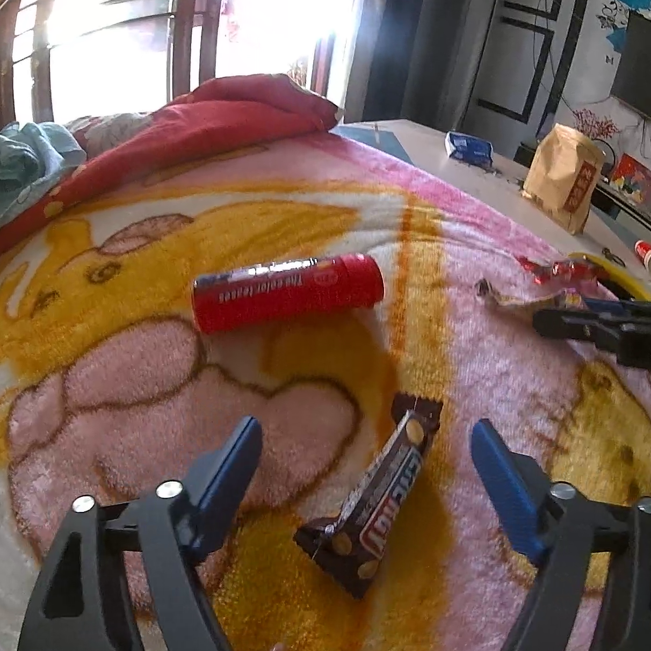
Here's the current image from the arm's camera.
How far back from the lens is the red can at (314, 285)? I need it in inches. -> About 6.0 in.
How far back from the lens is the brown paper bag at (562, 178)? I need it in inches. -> About 25.2 in.
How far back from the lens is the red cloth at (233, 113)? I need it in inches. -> About 13.1 in.
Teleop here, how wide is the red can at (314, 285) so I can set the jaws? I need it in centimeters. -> About 2.7 cm.
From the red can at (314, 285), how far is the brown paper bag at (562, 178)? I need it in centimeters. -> About 79.3 cm.
